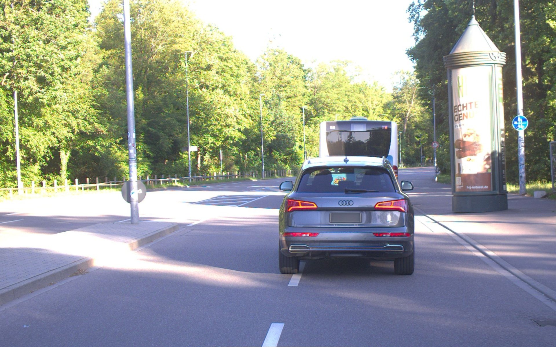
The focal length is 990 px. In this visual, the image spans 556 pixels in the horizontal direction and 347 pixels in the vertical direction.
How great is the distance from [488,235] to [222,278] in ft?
27.0

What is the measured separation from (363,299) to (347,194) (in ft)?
4.93

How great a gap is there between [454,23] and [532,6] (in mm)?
16035

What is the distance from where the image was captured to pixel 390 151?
102 feet

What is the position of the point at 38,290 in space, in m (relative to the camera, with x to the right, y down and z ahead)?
(-2.86, 1.44, 11.95)

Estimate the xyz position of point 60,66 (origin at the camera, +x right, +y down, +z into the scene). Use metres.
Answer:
(-11.41, -5.41, 52.39)

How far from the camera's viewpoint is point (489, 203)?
27.2m

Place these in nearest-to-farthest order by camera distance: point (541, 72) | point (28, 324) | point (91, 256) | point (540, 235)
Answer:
point (28, 324)
point (91, 256)
point (540, 235)
point (541, 72)

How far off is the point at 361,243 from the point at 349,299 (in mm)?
942

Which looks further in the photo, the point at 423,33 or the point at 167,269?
the point at 423,33

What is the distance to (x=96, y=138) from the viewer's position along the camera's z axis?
71.4 m

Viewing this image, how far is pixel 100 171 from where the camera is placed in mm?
76732

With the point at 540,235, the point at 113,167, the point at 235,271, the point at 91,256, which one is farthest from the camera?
the point at 113,167

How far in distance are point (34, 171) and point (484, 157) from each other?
4296cm

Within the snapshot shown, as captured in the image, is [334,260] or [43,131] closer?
[334,260]

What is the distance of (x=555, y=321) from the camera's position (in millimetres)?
10281

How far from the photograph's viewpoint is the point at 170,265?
15.7 m

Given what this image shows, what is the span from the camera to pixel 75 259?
50.8 feet

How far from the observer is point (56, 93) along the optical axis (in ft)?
200

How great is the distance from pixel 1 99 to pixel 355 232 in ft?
161

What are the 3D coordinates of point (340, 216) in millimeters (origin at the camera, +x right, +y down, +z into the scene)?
(815, 582, 12591)

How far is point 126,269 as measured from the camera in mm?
15105
